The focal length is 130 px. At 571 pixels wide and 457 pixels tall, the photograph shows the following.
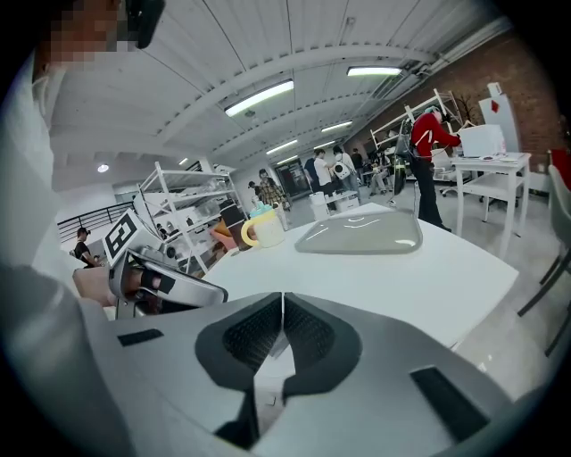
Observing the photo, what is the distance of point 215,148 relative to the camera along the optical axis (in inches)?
137.74

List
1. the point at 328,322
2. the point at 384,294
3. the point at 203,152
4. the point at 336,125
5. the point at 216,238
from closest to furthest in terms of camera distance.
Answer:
the point at 328,322
the point at 384,294
the point at 216,238
the point at 203,152
the point at 336,125

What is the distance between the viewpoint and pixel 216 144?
10.716ft

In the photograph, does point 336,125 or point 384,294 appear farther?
point 336,125

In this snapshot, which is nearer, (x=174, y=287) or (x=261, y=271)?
(x=174, y=287)

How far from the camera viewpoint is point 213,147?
11.111 ft

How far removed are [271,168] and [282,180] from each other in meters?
0.692

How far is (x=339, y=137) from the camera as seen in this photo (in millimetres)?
5043

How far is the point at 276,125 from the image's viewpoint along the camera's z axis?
3328 millimetres

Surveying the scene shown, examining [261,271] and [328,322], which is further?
[261,271]

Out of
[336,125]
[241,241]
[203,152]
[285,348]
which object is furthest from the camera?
[336,125]

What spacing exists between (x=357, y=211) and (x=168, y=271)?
2.124 ft

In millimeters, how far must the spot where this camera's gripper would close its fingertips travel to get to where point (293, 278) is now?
224

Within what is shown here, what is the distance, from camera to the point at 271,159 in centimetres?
512.2

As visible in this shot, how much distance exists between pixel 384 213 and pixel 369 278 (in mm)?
311

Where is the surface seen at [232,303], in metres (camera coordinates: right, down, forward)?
(-0.037, 0.054, 0.083)

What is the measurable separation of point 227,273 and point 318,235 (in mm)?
365

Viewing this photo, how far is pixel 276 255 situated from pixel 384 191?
13.072 feet

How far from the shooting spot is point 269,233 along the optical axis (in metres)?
0.536

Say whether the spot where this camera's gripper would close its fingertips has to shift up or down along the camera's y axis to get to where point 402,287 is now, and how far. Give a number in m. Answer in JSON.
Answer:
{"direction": "down", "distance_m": 0.048}

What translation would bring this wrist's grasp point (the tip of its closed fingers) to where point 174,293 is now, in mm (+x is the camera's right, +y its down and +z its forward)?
(-117, 23, 10)

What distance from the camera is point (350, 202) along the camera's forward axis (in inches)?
96.04

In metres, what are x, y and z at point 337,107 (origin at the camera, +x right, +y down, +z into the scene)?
(1.636, -3.682, 3.225)

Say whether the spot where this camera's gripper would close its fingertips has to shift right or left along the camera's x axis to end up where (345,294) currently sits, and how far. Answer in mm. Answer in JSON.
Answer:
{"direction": "right", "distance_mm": 114}

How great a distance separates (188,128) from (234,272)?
3301mm

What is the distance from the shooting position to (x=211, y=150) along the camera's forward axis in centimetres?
345.2

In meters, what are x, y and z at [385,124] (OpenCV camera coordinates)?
(3.481, -3.506, 3.333)
